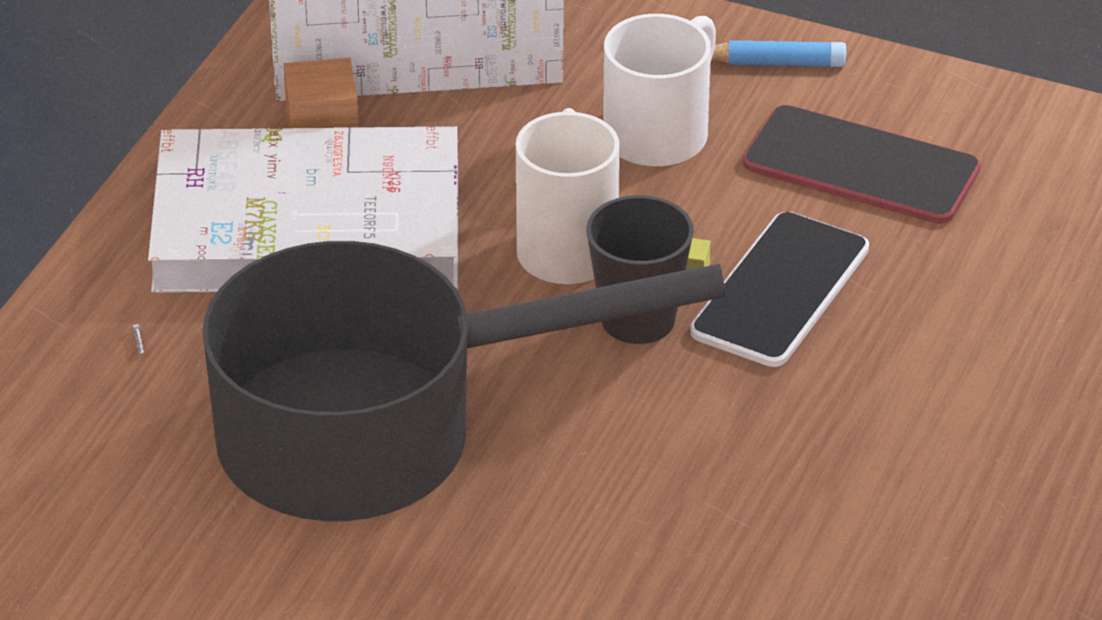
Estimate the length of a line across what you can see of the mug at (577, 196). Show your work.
Physical span ~ 6.9 cm
Endpoints: (516, 196), (617, 196)
Span in the image = 617 - 516 = 101 px
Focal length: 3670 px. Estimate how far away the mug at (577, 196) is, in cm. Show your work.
Distance from the camera = focal length * physical span / span in the image = 3670 * 6.9 / 101 = 250.7 cm
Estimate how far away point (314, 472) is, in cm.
232.7
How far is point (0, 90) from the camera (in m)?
3.92
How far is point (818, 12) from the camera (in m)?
4.03
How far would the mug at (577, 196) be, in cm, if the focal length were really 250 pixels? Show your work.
Distance from the camera = focal length * physical span / span in the image = 250 * 6.9 / 101 = 17.1 cm
